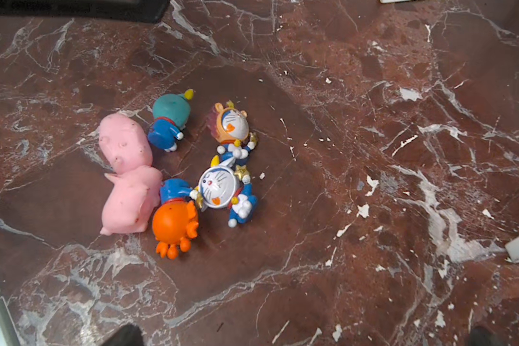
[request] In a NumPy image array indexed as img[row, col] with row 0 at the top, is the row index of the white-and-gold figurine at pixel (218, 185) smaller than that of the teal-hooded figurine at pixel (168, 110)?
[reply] no
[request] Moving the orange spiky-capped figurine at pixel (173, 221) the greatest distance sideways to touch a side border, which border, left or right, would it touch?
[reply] right
